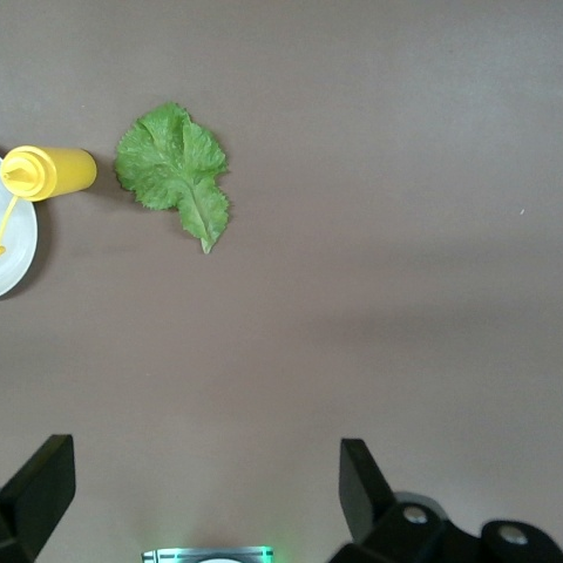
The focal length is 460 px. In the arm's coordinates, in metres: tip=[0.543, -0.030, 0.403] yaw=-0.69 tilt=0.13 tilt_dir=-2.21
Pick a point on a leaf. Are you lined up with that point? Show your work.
Leaf: pixel (171, 158)
Going straight down, the gripper lands at: (226, 253)
Gap right in the picture ≈ -0.060 m
Gap up in the picture ≈ 0.112 m
Picture right, in the arm's axes = (cos(yaw), sin(yaw)) = (cos(-0.69), sin(-0.69)) = (0.771, -0.637)
Picture up, in the arm's axes = (-sin(yaw), cos(yaw)) = (0.637, 0.771)
Move = gap right · picture right + gap up · picture up = -0.060 · (0.771, -0.637) + 0.112 · (0.637, 0.771) = (0.025, 0.125) m
Target = tip + move = (0.543, -0.030) + (0.025, 0.125) = (0.568, 0.095) m
Distance to move = √(0.025² + 0.125²) = 0.127 m
Lined up (within 0.02 m)? 0.127 ≥ 0.02, so no
